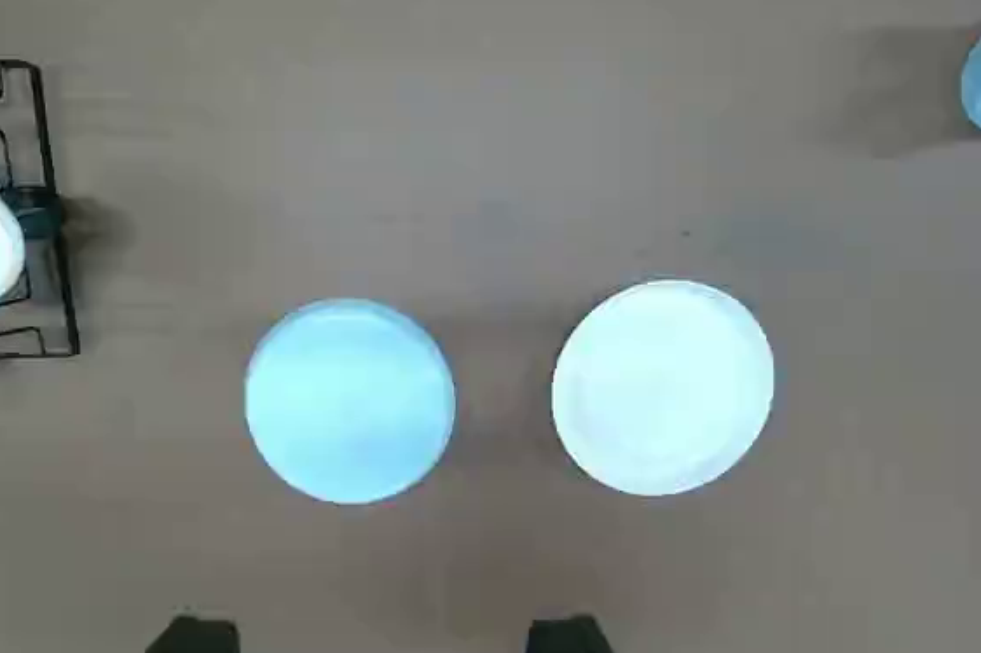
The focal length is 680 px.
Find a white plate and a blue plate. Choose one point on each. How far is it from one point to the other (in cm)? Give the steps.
White plate: at (665, 388), depth: about 57.6 cm
Blue plate: at (349, 398), depth: about 55.8 cm
Offset across the image: about 26.8 cm
Depth offset = 57.6 - 55.8 = 1.8 cm
Straight-line distance = sqrt(offset across the image^2 + depth offset^2) = sqrt(26.8^2 + 1.8^2) = 26.9 cm
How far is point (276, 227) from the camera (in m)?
0.547
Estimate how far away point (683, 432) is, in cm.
58.6
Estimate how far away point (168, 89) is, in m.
0.520
